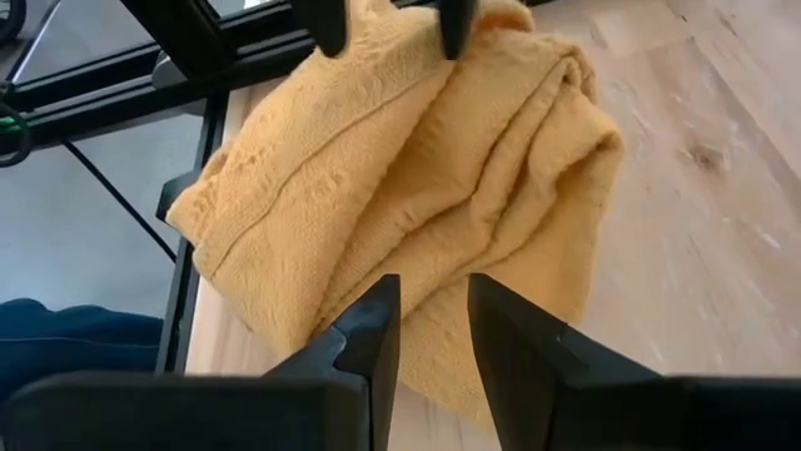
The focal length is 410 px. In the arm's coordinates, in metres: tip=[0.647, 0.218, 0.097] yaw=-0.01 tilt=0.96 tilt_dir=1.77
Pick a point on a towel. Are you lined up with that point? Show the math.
Towel: pixel (432, 268)
Spot straight below the gripper: (478, 370)
Error right in the picture ≈ -0.009 m
Error up in the picture ≈ 0.027 m
Picture right, in the arm's axes = (cos(yaw), sin(yaw)) = (cos(-0.01), sin(-0.01)) = (1.000, -0.010)
Picture up, in the arm's axes = (-sin(yaw), cos(yaw)) = (0.010, 1.000)
Move = error right × picture right + error up × picture up = -0.009 × (1.000, -0.010) + 0.027 × (0.010, 1.000) = (-0.009, 0.027) m
New position = tip + move = (0.647, 0.218) + (-0.009, 0.027) = (0.638, 0.245) m
Length of the move = √((-0.009)² + 0.027²) = 0.028 m
Lined up (within 0.02 m)? 0.028 ≥ 0.02, so no
